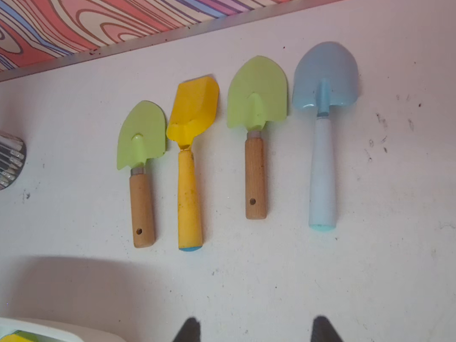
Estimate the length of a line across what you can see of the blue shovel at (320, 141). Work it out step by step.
True size ≈ 19.9 cm
Opposite edges: (312, 228), (330, 42)
Size in pixels = √((330 - 312)² + (228 - 42)²) = 187 px
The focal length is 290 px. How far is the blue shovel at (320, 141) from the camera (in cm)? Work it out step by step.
Distance = focal length × true size / size in pixels = 290 × 19.9 / 187 = 30.9 cm
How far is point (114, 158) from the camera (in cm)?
39.0
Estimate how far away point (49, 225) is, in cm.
39.3
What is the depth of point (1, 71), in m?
0.554
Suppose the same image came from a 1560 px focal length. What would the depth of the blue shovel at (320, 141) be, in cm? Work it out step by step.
Distance = focal length × true size / size in pixels = 1560 × 19.9 / 187 = 166.0 cm
